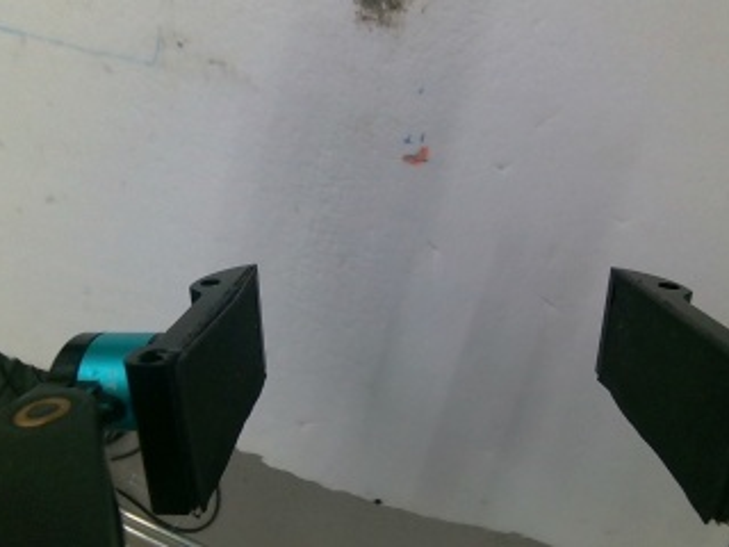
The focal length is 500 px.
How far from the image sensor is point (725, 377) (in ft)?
0.23

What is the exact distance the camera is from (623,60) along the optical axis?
0.15m

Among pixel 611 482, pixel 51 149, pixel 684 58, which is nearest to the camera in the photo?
pixel 684 58

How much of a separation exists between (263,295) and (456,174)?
0.284ft

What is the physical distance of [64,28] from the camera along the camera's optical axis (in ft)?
0.64

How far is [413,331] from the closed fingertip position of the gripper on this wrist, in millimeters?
71

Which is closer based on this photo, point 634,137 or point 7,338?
point 634,137

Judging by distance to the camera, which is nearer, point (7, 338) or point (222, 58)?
point (222, 58)

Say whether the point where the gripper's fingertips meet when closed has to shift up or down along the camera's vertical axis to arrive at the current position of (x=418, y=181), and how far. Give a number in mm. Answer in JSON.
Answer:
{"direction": "up", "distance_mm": 40}

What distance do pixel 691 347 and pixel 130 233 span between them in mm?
196

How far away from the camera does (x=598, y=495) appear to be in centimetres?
17.6

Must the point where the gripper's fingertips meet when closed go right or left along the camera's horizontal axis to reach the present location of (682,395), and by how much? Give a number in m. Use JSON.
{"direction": "right", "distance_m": 0.038}

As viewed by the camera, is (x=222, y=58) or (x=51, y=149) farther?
(x=51, y=149)

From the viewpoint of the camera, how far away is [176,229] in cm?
19.8

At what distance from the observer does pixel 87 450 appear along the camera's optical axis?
59 mm

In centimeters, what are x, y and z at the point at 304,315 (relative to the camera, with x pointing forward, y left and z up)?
(19.1, 2.3, -1.6)

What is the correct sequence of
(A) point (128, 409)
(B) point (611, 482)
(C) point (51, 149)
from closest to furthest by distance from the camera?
(A) point (128, 409)
(B) point (611, 482)
(C) point (51, 149)

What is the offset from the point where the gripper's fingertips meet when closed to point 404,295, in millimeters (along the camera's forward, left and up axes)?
(68, -1, 0)

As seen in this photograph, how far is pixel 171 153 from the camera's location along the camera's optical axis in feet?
0.63

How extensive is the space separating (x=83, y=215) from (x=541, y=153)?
0.18 m

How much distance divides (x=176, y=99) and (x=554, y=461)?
0.20 m

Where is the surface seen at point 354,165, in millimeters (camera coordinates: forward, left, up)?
(177, 3, 39)

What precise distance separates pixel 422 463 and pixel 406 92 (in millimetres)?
137

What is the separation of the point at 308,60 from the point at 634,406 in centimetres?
14.8

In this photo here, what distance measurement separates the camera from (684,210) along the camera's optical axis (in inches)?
6.09

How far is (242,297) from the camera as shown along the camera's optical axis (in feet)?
0.31

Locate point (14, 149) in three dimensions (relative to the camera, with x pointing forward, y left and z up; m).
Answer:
(0.210, 0.145, 0.052)
